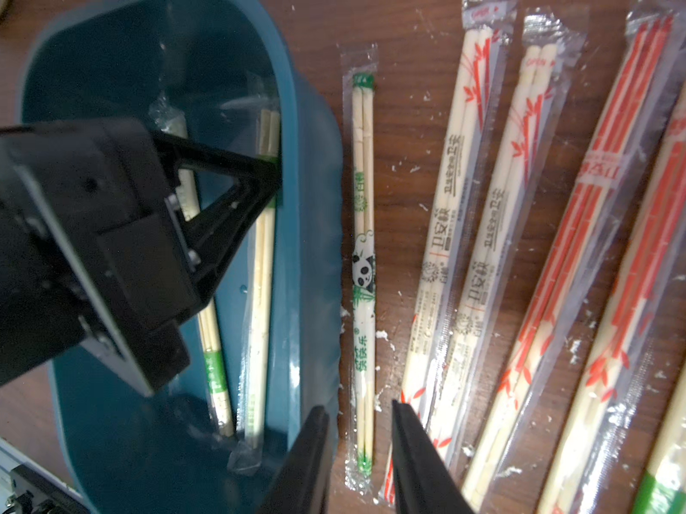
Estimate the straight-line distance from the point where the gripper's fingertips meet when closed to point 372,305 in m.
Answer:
0.071

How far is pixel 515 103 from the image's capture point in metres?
0.125

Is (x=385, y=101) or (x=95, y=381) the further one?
(x=95, y=381)

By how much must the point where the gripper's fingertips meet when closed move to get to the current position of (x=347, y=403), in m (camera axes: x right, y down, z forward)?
(-0.002, 0.031, 0.080)

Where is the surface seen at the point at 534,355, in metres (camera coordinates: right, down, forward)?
(0.087, 0.042, 0.129)

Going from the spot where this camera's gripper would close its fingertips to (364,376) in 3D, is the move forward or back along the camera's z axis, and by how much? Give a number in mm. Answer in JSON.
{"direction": "forward", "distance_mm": 69}

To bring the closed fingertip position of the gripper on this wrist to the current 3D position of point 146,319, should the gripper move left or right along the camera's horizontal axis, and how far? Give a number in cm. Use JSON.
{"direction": "left", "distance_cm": 7.0}

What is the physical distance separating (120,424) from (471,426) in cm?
22.1

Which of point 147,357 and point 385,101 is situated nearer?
point 147,357

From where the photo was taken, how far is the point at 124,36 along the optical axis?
0.432ft

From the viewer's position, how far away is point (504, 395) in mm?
137

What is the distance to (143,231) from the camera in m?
0.092

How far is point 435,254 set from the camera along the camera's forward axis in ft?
0.469

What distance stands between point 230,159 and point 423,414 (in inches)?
6.01

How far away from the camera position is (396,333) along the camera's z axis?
158mm

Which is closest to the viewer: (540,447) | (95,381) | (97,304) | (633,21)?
(97,304)

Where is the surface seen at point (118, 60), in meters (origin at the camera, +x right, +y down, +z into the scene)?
(-0.111, -0.091, 0.146)

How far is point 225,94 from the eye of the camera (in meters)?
0.174

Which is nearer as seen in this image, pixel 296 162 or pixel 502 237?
pixel 296 162

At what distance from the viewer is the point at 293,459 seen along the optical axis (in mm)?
65

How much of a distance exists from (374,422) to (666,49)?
0.657 feet

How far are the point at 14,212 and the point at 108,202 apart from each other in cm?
2.4

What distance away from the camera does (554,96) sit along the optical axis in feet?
0.396

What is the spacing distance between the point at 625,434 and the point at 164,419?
0.274 meters

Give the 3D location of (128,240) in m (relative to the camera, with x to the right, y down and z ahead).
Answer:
(-0.066, -0.005, 0.089)

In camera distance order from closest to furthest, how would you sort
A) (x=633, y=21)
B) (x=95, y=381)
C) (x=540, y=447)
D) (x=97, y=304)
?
(x=97, y=304), (x=633, y=21), (x=540, y=447), (x=95, y=381)

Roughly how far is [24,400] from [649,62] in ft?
1.836
